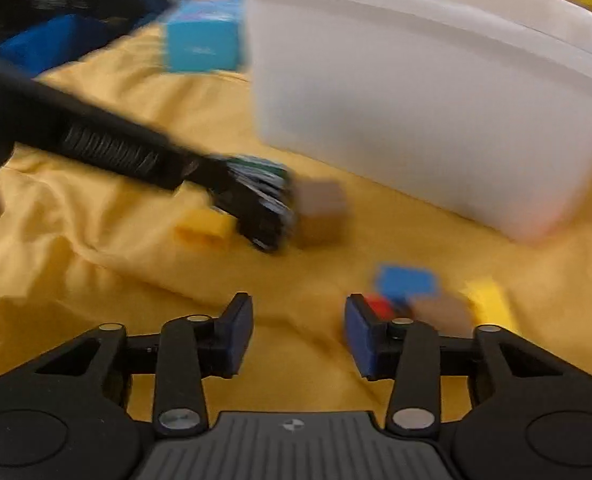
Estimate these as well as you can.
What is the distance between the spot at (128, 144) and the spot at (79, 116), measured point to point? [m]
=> 0.022 m
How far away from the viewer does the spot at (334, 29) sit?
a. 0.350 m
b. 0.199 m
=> b
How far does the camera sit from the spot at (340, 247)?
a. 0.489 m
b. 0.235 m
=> b
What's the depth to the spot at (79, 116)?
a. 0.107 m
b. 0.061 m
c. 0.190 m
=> a
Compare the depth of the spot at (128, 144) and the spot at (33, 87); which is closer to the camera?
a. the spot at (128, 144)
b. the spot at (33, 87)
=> b
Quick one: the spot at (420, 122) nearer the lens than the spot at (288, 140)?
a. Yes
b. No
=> a
